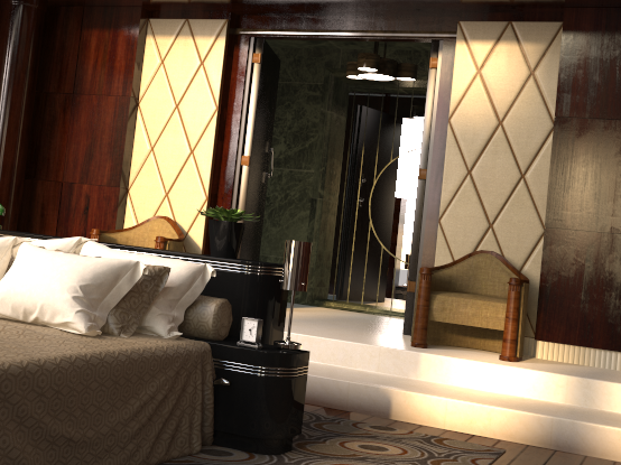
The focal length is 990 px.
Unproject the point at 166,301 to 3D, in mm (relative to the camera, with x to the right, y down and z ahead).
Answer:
(-513, 248, 3534)

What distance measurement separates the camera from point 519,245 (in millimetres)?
5664

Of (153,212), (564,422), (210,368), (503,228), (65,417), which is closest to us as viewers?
(65,417)

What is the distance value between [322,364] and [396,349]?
398 millimetres

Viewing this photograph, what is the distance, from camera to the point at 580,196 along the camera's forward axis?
5.47m

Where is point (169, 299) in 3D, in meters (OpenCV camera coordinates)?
(-0.50, 0.24, 3.56)

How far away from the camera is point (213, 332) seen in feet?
11.9

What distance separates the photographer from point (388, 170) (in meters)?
7.95

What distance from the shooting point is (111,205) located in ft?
21.3

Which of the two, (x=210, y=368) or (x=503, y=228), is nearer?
(x=210, y=368)

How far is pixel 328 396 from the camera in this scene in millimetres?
4747

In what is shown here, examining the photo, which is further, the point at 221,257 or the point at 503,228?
the point at 503,228

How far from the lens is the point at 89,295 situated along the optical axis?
324 centimetres

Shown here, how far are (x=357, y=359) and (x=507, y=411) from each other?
0.96 meters

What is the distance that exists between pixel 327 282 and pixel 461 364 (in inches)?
124

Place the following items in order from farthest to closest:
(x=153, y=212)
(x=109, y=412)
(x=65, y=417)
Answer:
(x=153, y=212), (x=109, y=412), (x=65, y=417)

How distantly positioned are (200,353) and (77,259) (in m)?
0.53

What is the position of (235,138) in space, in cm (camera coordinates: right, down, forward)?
(-49, -61, 645)

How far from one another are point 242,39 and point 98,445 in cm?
409

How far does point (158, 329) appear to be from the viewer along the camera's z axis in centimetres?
344

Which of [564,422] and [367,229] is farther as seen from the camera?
[367,229]

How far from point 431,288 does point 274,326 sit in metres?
1.74

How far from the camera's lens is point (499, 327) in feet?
17.2
